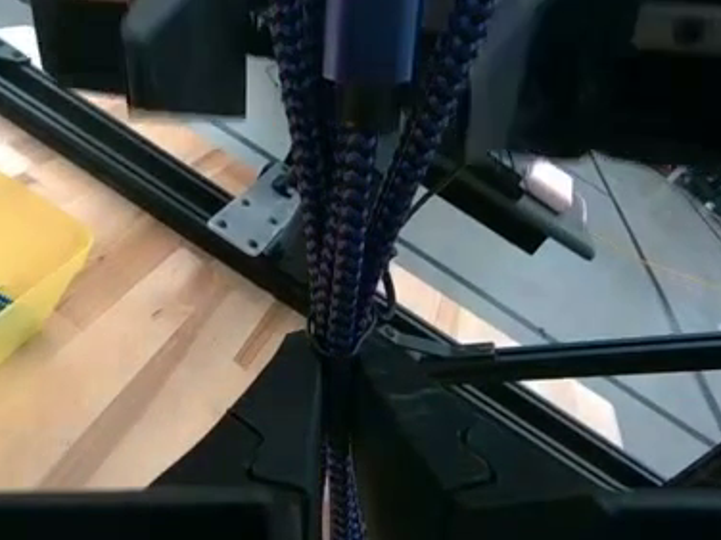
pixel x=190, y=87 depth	11.3 cm
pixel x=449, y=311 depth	66.3 cm
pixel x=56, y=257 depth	35.5 cm
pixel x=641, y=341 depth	48.5 cm
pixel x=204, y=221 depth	50.7 cm
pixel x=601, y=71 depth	13.9 cm
